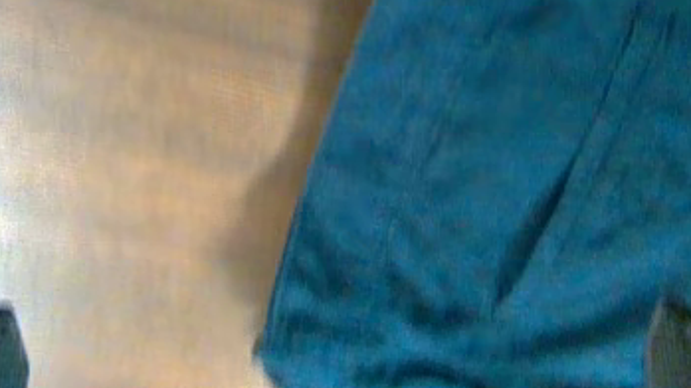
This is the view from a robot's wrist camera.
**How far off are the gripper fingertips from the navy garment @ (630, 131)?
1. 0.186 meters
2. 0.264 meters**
1

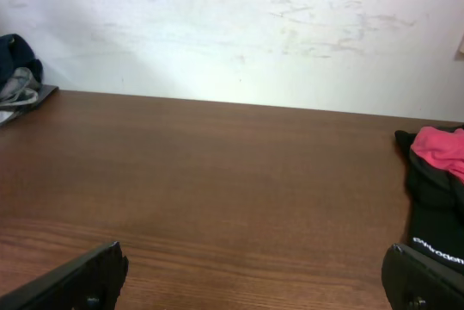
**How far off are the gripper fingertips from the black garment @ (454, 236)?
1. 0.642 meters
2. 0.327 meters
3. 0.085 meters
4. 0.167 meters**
2

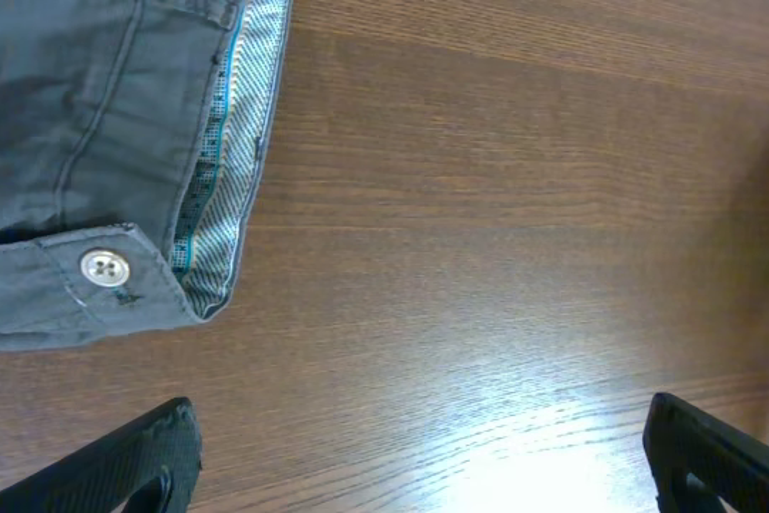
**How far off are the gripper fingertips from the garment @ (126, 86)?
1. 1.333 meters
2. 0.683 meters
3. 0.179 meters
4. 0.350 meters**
3

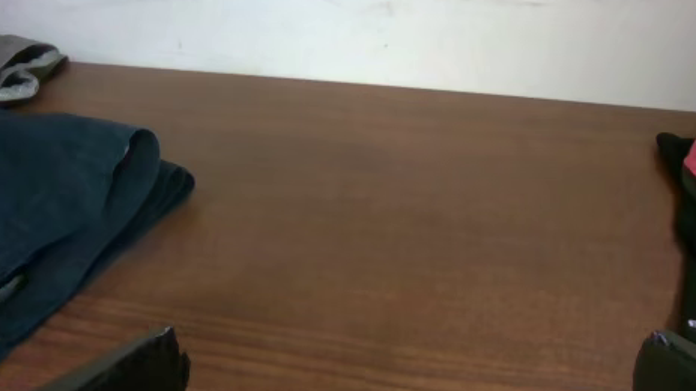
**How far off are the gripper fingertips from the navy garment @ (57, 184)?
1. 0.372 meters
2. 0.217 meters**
1

